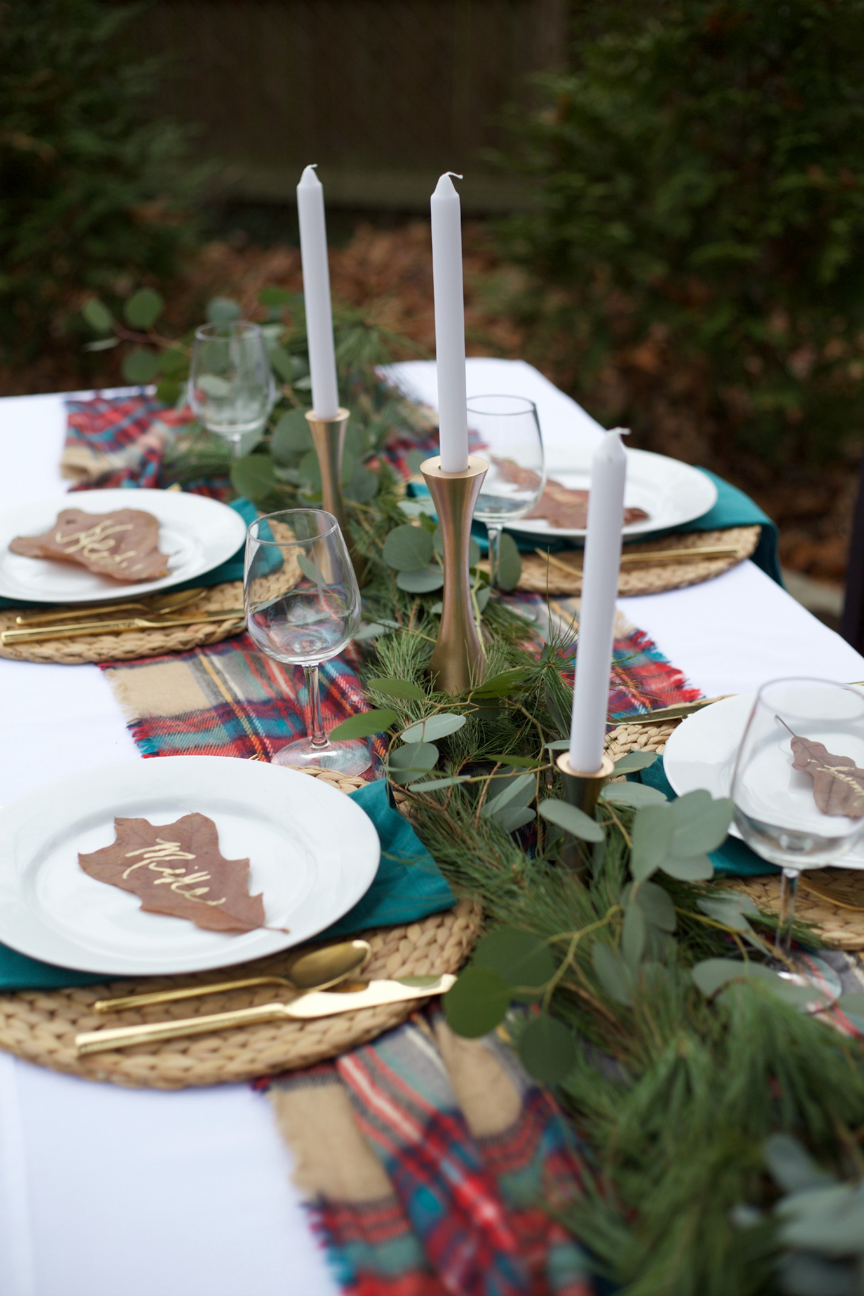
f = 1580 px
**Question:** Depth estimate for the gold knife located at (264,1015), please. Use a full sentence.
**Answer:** The distance from the camera to the gold knife located at (264,1015) is 97 cm.

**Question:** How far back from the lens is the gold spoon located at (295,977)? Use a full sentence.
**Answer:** Judging by eye, the gold spoon located at (295,977) is 100 cm from the camera.

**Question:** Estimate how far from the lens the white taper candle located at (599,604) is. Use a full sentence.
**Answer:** The distance from the camera to the white taper candle located at (599,604) comes out to 98 cm.

